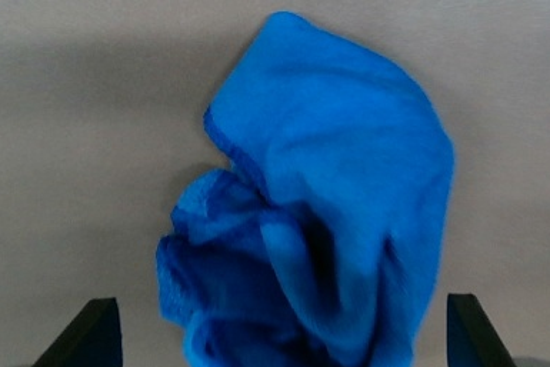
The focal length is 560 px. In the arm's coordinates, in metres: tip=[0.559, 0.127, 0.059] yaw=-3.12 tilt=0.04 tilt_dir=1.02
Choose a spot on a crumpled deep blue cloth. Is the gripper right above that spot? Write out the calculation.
Crumpled deep blue cloth: pixel (317, 232)
Going straight down, the gripper lands at: (284, 305)
Gap right in the picture ≈ 0.010 m
Gap up in the picture ≈ 0.019 m
Picture right, in the arm's axes = (cos(yaw), sin(yaw)) = (cos(-3.12), sin(-3.12)) = (-1.000, -0.022)
Picture up, in the arm's axes = (-sin(yaw), cos(yaw)) = (0.022, -1.000)
Move = gap right · picture right + gap up · picture up = 0.010 · (-1.000, -0.022) + 0.019 · (0.022, -1.000) = (-0.010, -0.019) m
Target = tip + move = (0.559, 0.127) + (-0.010, -0.019) = (0.549, 0.108) m
Length of the move = √((-0.010)² + (-0.019)²) = 0.021 m
Lined up (within 0.02 m)? 0.021 ≥ 0.02, so no
